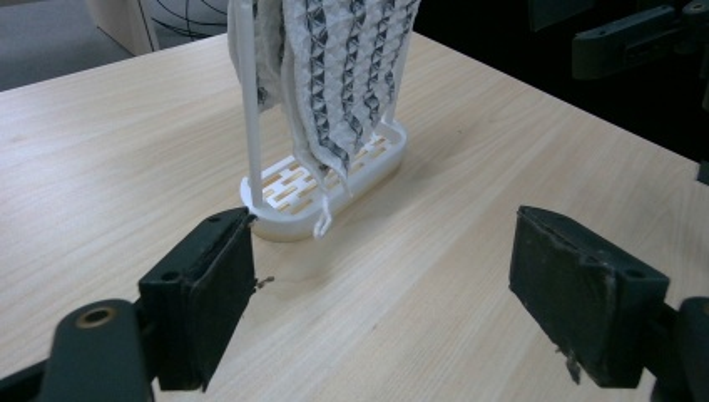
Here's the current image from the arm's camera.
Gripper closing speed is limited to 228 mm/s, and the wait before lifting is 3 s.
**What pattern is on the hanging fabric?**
It is white with rows of dark geometric, triangle-like shapes.

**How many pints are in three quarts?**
There are six pints in three quarts.

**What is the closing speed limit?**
The gripper closing speed is limited to 228 mm/s.

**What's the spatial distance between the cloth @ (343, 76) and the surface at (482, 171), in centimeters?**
19.6 cm

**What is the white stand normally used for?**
Hanging cloths to dry

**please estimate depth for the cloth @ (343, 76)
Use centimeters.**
21.5 cm

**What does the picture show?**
A black two-fingered gripper is open over a light wooden table, facing a white stand with patterned cloths hanging on it.

